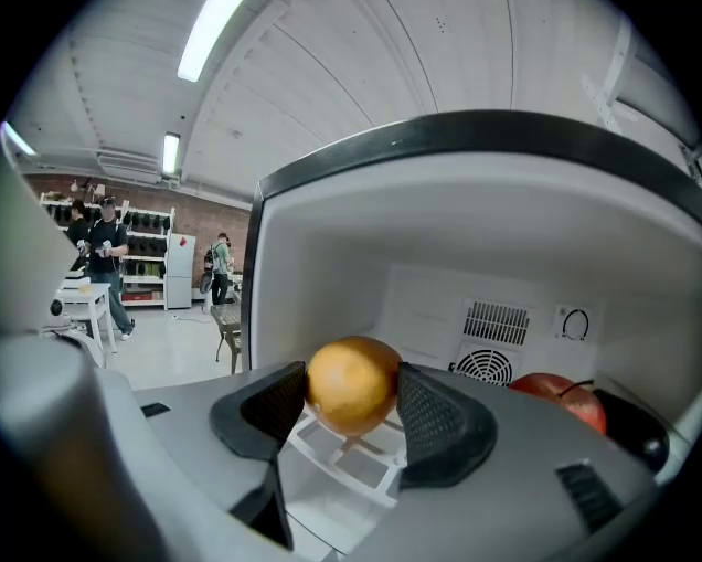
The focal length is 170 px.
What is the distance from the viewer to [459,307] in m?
0.204

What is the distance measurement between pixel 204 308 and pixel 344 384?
4.241 m

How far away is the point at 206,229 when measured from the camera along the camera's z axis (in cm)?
318.0

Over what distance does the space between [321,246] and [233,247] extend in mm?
4743

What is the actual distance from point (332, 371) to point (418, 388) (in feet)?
0.158

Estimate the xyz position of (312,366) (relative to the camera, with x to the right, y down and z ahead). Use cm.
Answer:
(-2.4, 5.4, 9.7)

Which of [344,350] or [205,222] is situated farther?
[205,222]

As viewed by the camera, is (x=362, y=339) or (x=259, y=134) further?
(x=259, y=134)

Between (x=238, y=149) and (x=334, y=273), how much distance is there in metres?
3.226

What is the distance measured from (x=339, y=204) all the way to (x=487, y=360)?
261 mm

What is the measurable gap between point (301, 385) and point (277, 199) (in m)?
0.113

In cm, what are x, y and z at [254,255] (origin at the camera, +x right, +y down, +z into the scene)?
(-6.6, -1.7, 10.3)

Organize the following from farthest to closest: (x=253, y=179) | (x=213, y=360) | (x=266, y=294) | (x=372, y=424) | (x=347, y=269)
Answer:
(x=253, y=179) → (x=213, y=360) → (x=347, y=269) → (x=266, y=294) → (x=372, y=424)

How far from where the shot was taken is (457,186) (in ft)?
0.144

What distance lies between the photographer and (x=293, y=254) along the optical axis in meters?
0.117

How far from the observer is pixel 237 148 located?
1887 millimetres

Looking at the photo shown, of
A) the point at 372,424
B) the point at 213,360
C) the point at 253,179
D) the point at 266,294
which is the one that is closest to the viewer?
the point at 372,424

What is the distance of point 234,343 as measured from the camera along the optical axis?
1252mm

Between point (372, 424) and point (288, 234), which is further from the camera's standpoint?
point (288, 234)

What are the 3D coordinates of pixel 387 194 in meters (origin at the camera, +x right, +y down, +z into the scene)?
(0.015, -0.034, 0.061)

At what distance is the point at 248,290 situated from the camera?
107mm

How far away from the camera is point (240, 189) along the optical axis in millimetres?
3313

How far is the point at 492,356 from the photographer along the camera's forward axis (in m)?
0.175
